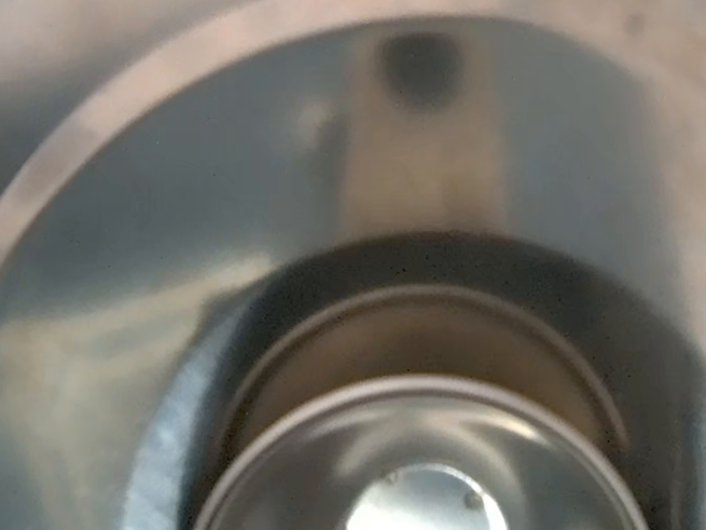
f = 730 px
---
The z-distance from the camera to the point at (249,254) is 11cm.
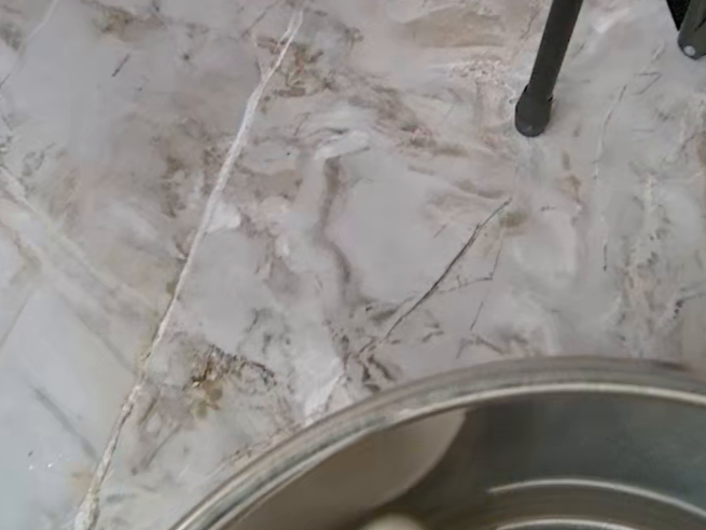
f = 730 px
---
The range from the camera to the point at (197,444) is 35cm.
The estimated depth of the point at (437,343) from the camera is 34cm.
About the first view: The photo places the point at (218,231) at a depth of 11cm.
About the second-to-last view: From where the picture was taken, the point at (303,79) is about 10cm away.
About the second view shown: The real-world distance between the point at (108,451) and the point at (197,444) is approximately 4cm.
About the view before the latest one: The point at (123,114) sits 11cm from the camera.
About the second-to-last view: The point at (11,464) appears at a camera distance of 12cm.
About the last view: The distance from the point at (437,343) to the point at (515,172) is 9cm.
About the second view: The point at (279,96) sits 42cm from the camera.
